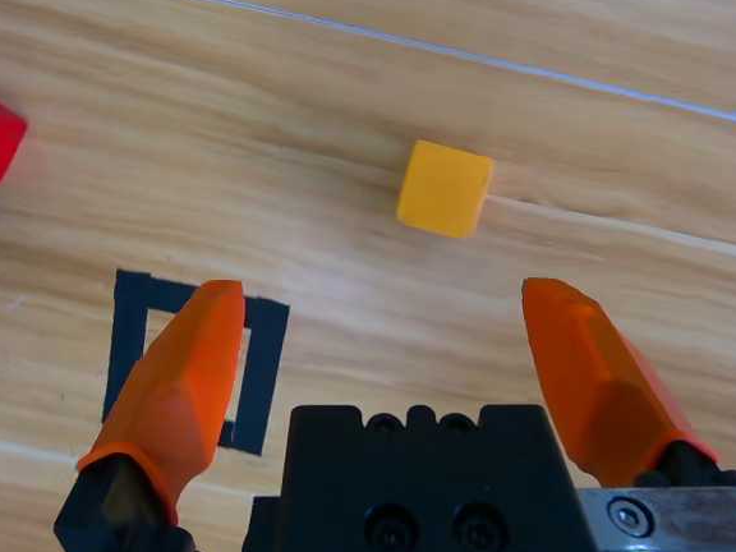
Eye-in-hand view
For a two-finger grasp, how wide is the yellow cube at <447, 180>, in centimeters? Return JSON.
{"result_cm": 3.7}
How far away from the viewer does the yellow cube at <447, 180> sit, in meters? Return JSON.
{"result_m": 0.234}
